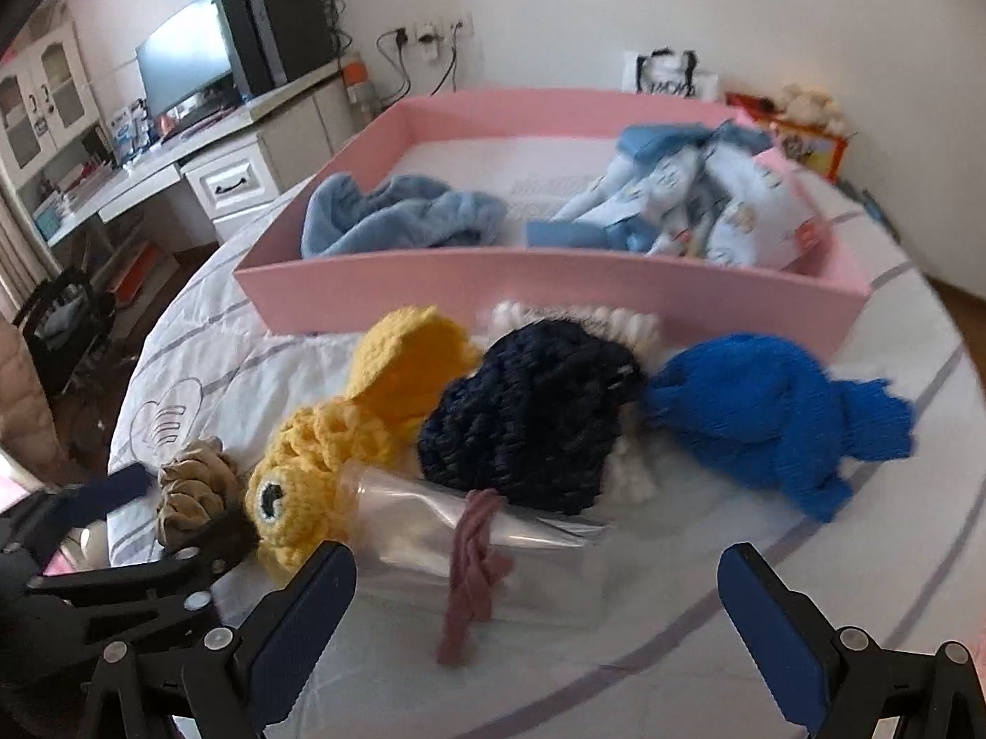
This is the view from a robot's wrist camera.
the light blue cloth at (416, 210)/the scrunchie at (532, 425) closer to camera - the scrunchie
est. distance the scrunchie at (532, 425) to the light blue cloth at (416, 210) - 13 cm
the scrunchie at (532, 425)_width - 5 cm
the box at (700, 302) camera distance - 15 cm
